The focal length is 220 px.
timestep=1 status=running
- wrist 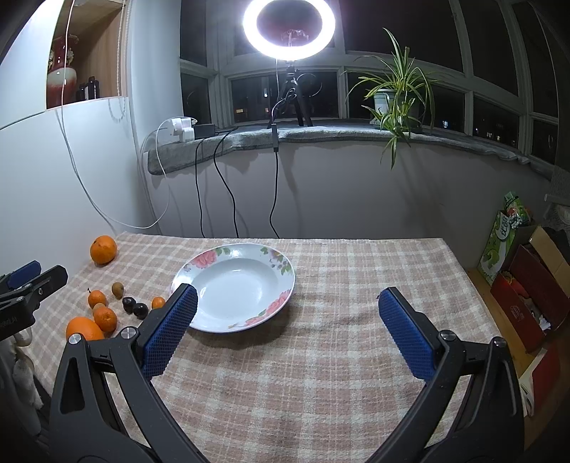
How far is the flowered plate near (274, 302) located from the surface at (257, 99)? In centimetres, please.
124.0 centimetres
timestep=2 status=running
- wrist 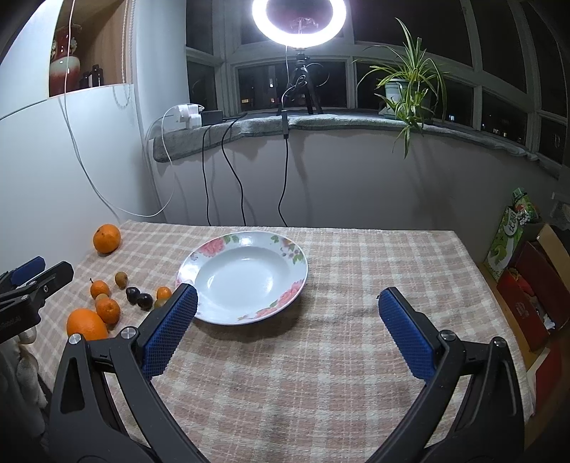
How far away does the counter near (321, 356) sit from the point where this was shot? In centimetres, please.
19.2 centimetres
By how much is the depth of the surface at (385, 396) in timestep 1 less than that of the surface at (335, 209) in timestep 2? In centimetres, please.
42.1 centimetres
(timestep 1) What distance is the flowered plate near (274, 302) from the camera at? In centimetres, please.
25.5 centimetres
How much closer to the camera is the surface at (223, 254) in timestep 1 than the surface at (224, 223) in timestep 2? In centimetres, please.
30.4 centimetres
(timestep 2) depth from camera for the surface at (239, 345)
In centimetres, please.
20.8 centimetres
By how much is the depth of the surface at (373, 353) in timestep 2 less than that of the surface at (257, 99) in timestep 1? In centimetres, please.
96.4 centimetres
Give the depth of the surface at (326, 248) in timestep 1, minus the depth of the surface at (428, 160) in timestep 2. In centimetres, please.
-6.8 centimetres
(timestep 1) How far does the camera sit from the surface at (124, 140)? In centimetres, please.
48.6 centimetres
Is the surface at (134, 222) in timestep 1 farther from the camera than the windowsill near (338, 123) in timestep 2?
yes
